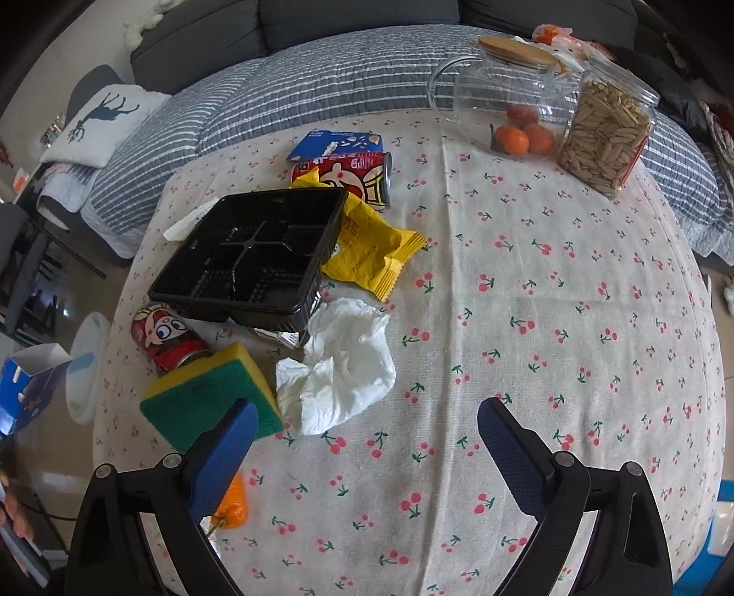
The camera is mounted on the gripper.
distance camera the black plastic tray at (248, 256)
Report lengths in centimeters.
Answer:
That's 16.9 cm.
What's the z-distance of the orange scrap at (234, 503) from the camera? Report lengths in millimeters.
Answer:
Roughly 150 mm.
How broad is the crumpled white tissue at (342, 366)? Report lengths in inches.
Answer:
I'd say 2.4 in.
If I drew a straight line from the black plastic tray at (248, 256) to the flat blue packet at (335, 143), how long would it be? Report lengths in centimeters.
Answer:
My estimate is 17.5 cm.
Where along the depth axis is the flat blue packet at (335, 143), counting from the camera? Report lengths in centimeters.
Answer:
Close to 25.5 cm.
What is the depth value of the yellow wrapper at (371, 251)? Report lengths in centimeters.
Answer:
I'd estimate 19.9 cm.
